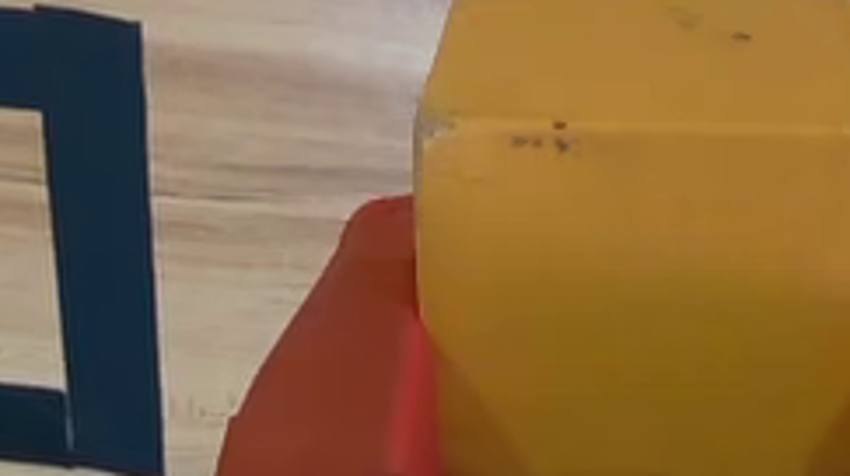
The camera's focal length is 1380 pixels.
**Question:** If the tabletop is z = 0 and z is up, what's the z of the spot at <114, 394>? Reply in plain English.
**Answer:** Measured up from the tabletop, the spot at <114, 394> is at 0.0 centimeters.

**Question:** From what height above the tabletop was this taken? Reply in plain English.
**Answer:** The camera is 23.1 centimeters above the tabletop.

